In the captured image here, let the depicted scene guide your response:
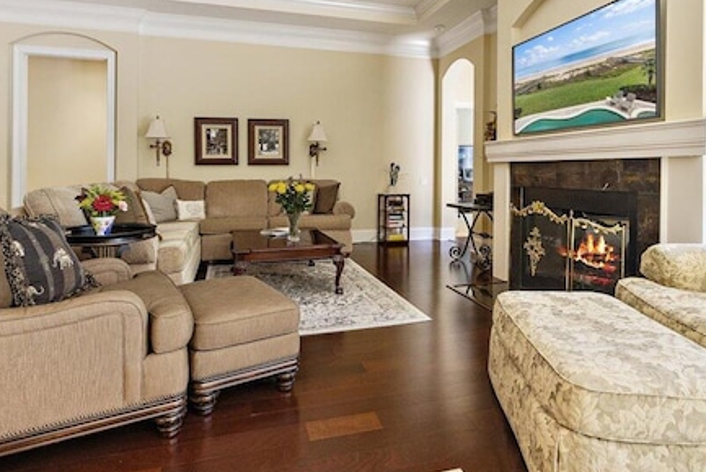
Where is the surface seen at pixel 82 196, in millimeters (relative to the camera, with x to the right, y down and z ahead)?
(-2084, -311, 3536)

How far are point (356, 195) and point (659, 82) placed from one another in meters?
4.66

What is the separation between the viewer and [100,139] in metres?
7.33

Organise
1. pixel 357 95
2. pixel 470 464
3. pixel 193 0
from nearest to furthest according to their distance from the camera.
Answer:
pixel 470 464 → pixel 193 0 → pixel 357 95

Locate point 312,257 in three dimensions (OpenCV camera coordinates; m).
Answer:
(-0.33, 0.16, 3.79)

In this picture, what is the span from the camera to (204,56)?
6210mm

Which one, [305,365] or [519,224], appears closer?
[305,365]

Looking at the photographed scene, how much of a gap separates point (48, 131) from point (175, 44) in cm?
273

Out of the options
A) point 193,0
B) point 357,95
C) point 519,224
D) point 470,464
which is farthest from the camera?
point 357,95

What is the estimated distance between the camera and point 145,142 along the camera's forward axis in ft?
20.1

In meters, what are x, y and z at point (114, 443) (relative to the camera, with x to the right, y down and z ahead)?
(-0.97, 0.84, 1.94)

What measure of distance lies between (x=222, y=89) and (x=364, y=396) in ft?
17.3

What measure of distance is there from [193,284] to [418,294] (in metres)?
2.14

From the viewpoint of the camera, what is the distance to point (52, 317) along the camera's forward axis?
5.48 ft

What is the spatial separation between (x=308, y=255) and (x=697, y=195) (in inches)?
105

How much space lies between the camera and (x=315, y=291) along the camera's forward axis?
4132 millimetres

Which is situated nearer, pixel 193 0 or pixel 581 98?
pixel 581 98

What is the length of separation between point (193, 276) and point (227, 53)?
349 cm

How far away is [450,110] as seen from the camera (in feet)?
23.8

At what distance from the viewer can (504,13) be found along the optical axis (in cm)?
430

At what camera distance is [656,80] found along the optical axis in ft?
9.29

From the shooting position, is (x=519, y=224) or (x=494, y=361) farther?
(x=519, y=224)

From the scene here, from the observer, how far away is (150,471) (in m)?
1.76
